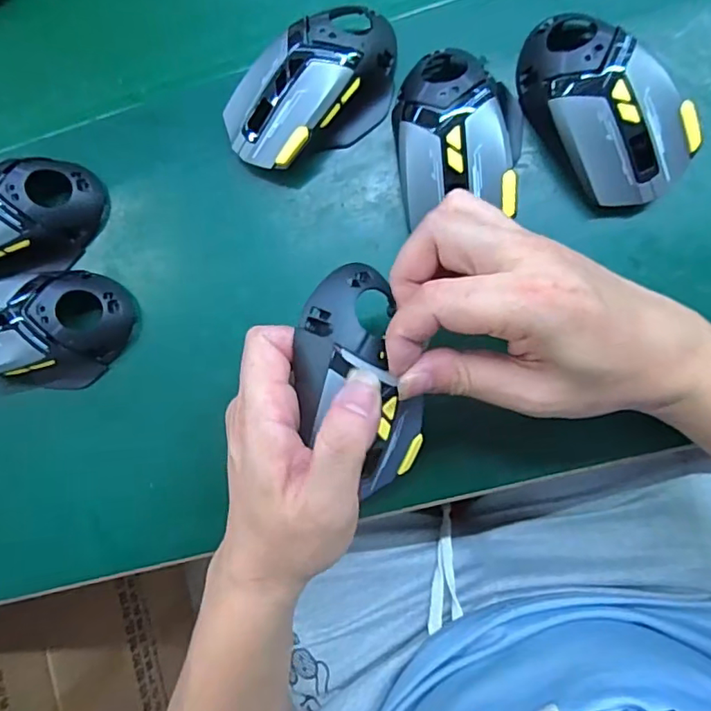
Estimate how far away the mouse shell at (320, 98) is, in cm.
33.5
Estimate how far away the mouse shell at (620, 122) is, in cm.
30.8
